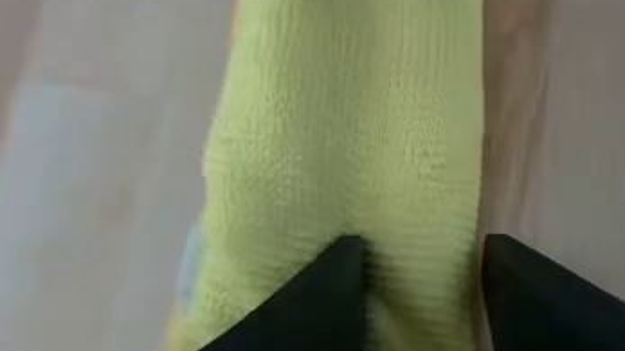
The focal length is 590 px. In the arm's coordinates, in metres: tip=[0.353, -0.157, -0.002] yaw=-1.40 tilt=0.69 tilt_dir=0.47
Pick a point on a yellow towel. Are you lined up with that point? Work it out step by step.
Yellow towel: pixel (343, 155)
Going straight down, the gripper lands at: (419, 262)
Gap right in the image ≈ -0.010 m
Gap up in the image ≈ 0.017 m
Image right, in the arm's axes = (cos(yaw), sin(yaw)) = (cos(-1.40), sin(-1.40)) = (0.170, -0.985)
Image up, in the arm's axes = (-sin(yaw), cos(yaw)) = (0.985, 0.170)
Move = gap right × image right + gap up × image up = -0.010 × (0.170, -0.985) + 0.017 × (0.985, 0.170) = (0.015, 0.013) m
Target = tip + move = (0.353, -0.157) + (0.015, 0.013) = (0.368, -0.144) m
Length of the move = √(0.015² + 0.013²) = 0.01985 m
Lined up (within 0.02 m)? 0.01985 < 0.02, so yes
